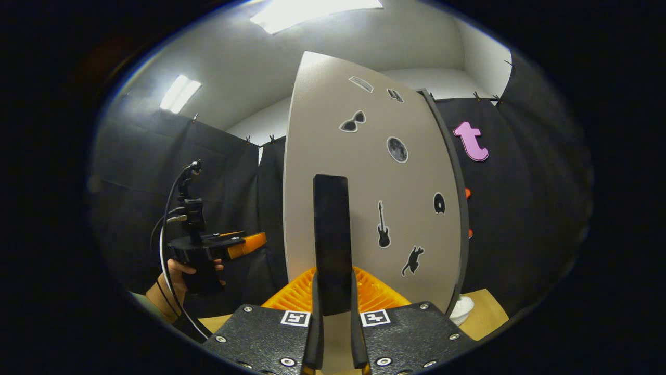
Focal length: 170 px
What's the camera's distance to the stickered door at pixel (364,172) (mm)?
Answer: 160 mm from the camera.
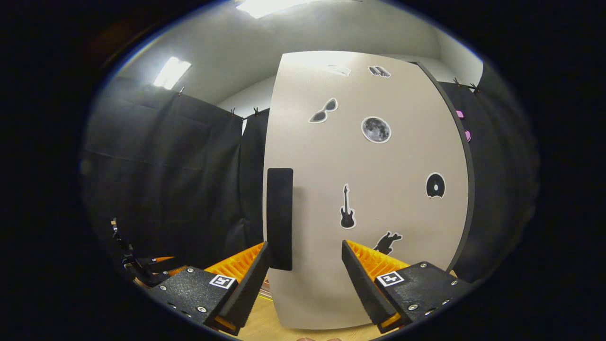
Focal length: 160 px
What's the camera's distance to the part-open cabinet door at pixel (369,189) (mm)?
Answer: 163 mm from the camera.
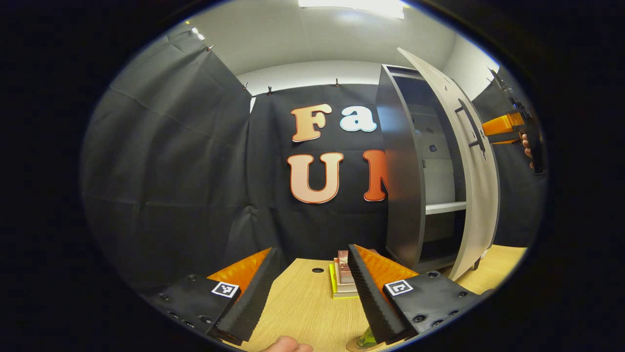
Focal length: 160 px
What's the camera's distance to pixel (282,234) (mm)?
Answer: 865 mm from the camera.
